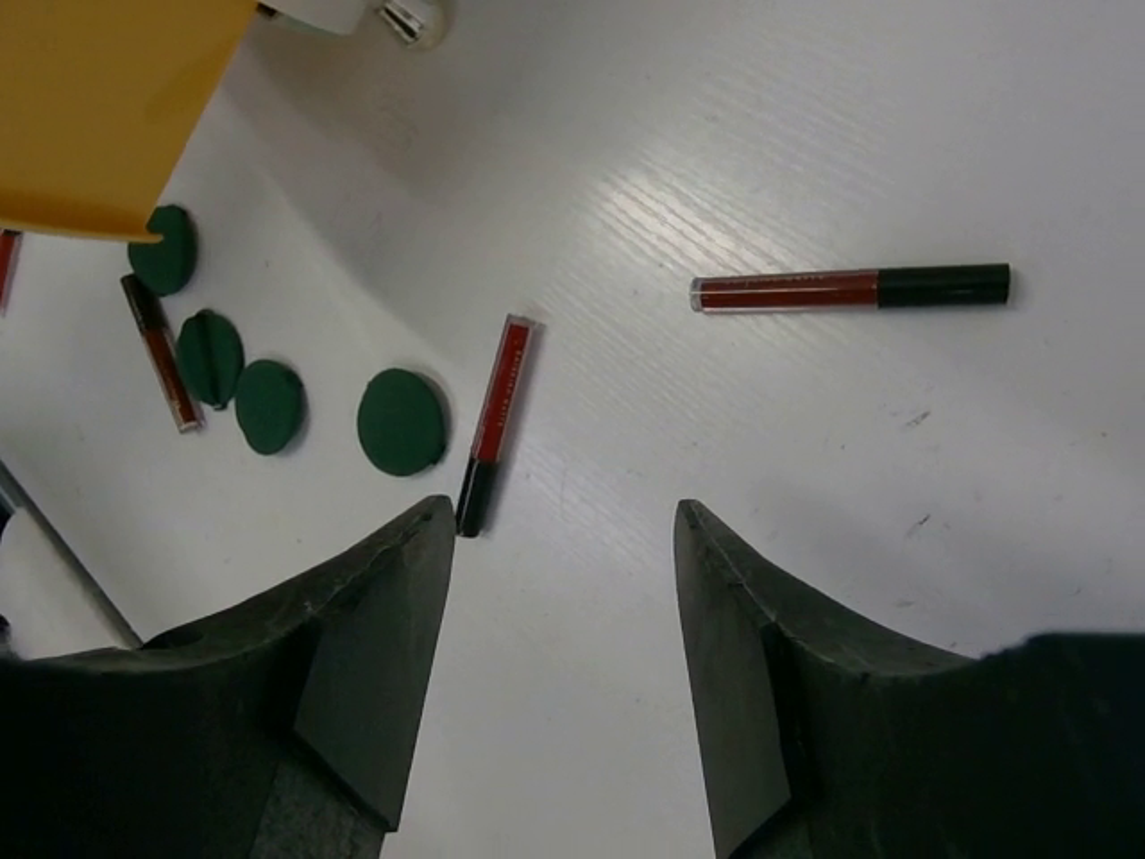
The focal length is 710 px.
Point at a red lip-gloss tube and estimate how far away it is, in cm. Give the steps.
Location: (949, 285)
Edges: (691, 296), (1009, 284)
Apparent size = sqrt((1009 - 691)^2 + (296 - 284)^2) = 318 px
Actual size: about 10.5 cm
Distance from the camera = focal length * actual size / apparent size = 710 * 10.5 / 318 = 23.4 cm
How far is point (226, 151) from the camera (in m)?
0.387
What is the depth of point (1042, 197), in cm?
21.9
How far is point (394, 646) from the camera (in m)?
0.109
